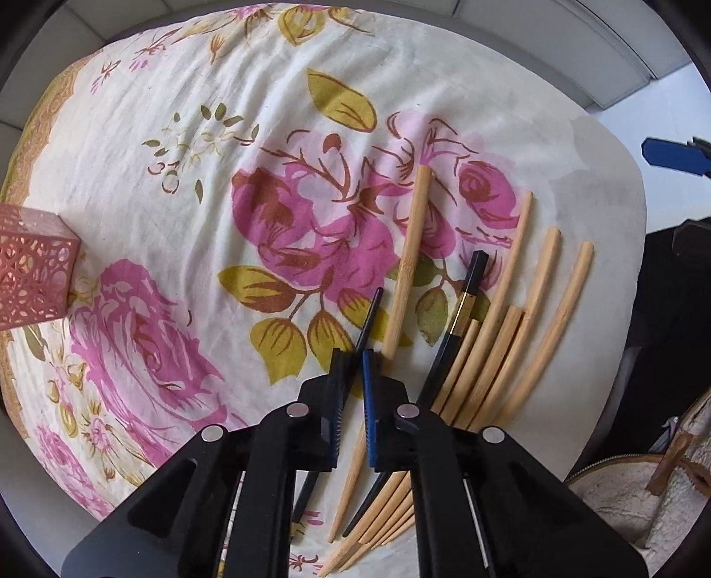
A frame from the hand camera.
Q: What is the depth value of the thin black chopstick @ (367,321)?
[A] 125 millimetres
[B] 65 millimetres
A: A
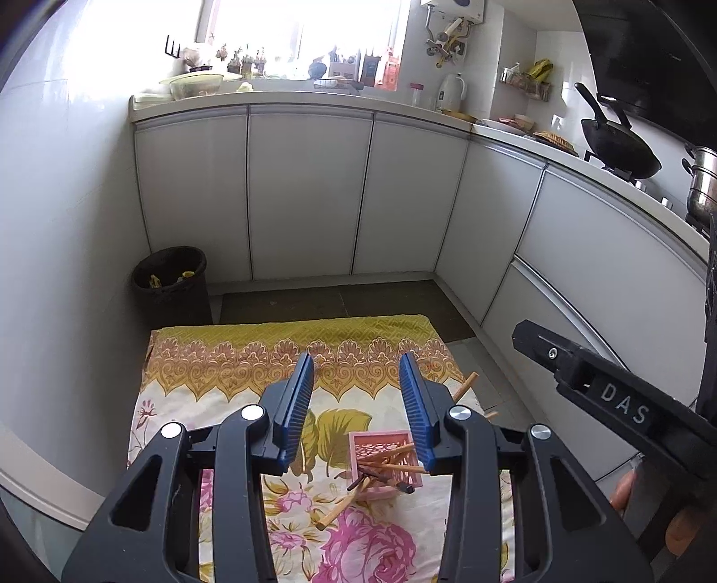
Q: What is the depth value of the point at (358,354)?
[A] 1294 millimetres
[B] 819 millimetres
[C] 2042 millimetres
[D] 519 millimetres
A: D
